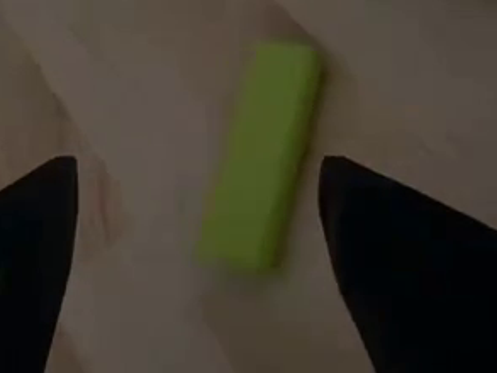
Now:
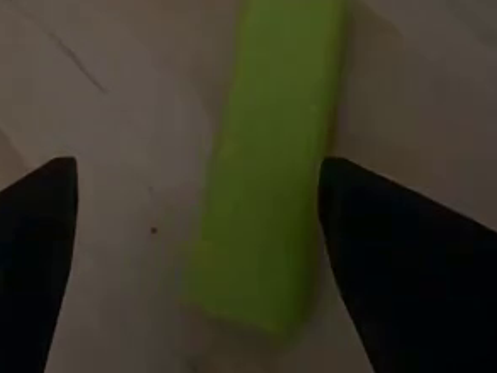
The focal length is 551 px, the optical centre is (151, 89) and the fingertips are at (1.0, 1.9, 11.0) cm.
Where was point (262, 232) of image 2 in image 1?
[250, 207]
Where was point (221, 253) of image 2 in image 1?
[222, 218]
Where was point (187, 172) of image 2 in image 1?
[204, 167]
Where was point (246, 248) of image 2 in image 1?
[239, 216]
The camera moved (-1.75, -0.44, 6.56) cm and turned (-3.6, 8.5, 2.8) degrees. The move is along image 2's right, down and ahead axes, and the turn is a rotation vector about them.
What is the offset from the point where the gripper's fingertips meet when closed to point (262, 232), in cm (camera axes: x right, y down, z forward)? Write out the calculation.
Match in image 1: (250, 207)
Lens distortion: small
Corrected for the turn = (250, 207) rotated by (3.6, -8.5, -2.8) degrees = (171, 167)
Parallax in x = 171 − 262 = -91 px
Pixels from centre = 171 − 151 = 20 px
Depth = (focal length × move right − pixels from centre × move ahead) ÷ parallax = (551 × (-1.75) − 20 × 6.56) ÷ (-91) = (-964.25 − 131.2) ÷ (-91) = -1095.45 ÷ (-91) = 12.0 cm
Right of the camera = (x − centre x) × depth ÷ focal length = (262 − 151) × 12.0 ÷ 551 = 2.4 cm
Down from the camera = (y − centre y) × depth ÷ focal length = (232 − 89) × 12.0 ÷ 551 = 3.1 cm
Offset = (right, down, depth) − fingertips = (2.4, 3.1, 12.0) − (1.0, 1.9, 11.0) = (1.4, 1.2, 1.0) cm
Is that point where the fingertips would close? maybe
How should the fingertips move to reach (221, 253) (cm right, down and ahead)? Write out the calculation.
Match in image 1: (222, 218)
Lens distortion: small
Corrected for the turn = (222, 218) rotated by (3.6, -8.5, -2.8) degrees = (145, 179)
Parallax in x = 145 − 221 = -76 px
Pixels from centre = 145 − 151 = -6 px
Depth = (focal length × move right − pixels from centre × move ahead) ÷ parallax = (551 × (-1.75) − (-6) × 6.56) ÷ (-76) = (-964.25 − (-39.36)) ÷ (-76) = -924.89 ÷ (-76) = 12.2 cm
Right of the camera = (x − centre x) × depth ÷ focal length = (221 − 151) × 12.2 ÷ 551 = 1.5 cm
Down from the camera = (y − centre y) × depth ÷ focal length = (253 − 89) × 12.2 ÷ 551 = 3.6 cm
Offset = (right, down, depth) − fingertips = (1.5, 3.6, 12.2) − (1.0, 1.9, 11.0) = (0.5, 1.7, 1.2) cm
Is that point where the fingertips would close? no
